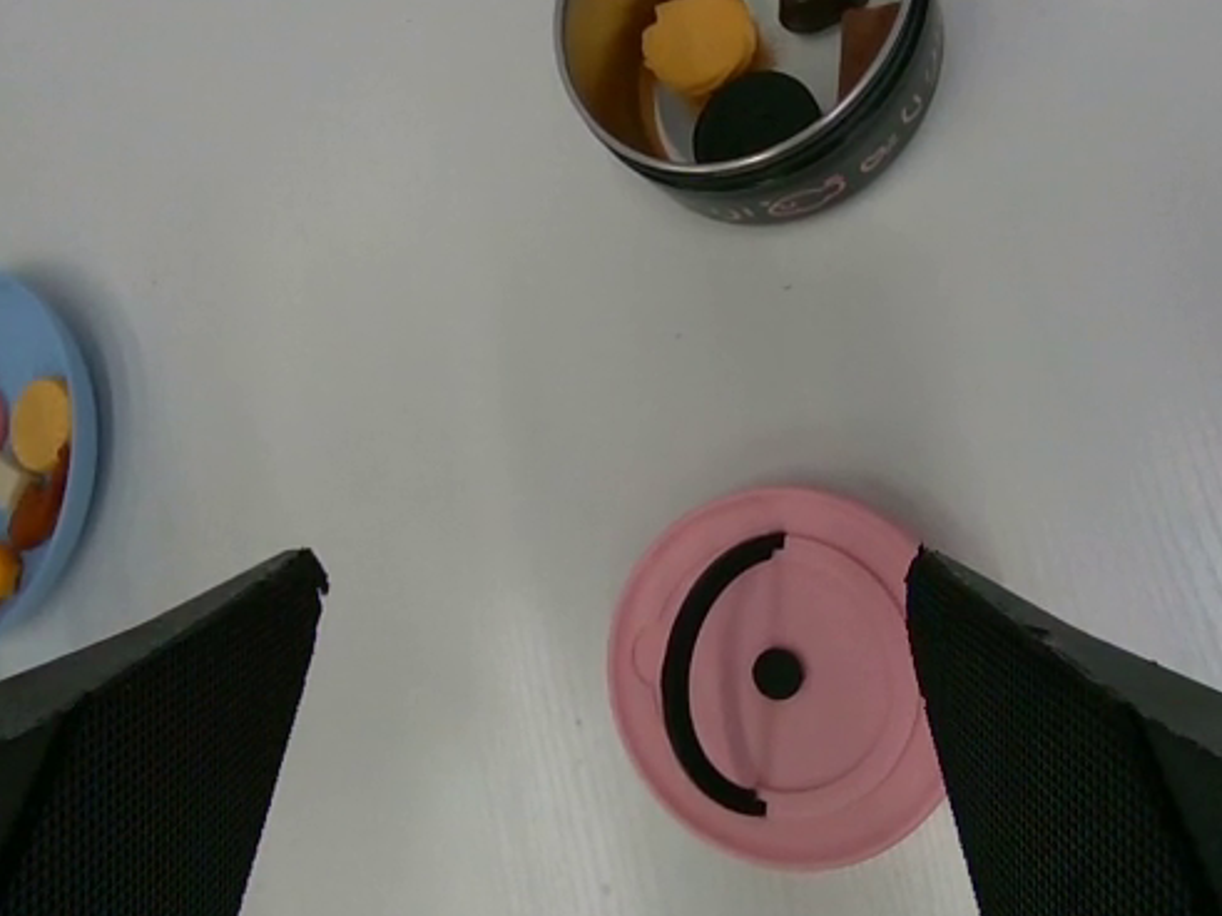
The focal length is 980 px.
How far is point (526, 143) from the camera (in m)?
0.398
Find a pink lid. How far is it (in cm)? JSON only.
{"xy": [775, 675], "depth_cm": 31.6}
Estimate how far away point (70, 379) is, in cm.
46.9
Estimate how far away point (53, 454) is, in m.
0.481
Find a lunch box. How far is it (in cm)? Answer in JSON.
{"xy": [745, 23], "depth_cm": 33.8}
